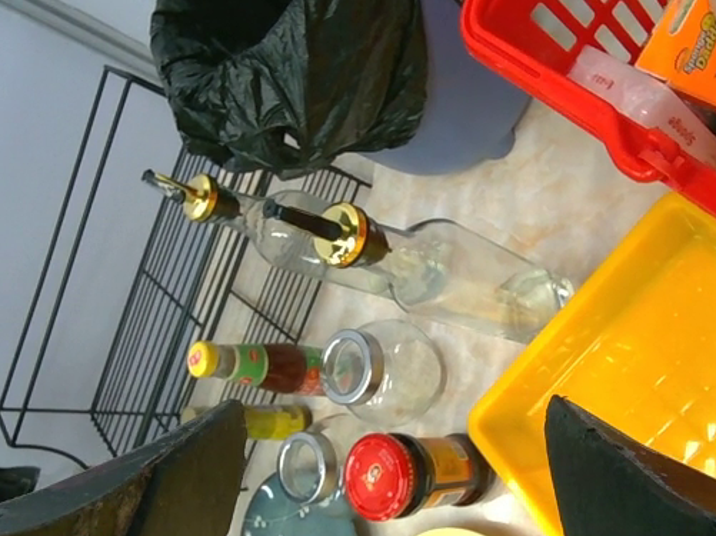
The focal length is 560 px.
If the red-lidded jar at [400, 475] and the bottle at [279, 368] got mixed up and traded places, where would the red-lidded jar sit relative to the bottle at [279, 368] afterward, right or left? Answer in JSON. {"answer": "left"}
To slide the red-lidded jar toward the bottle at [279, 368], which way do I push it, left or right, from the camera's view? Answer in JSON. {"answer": "left"}
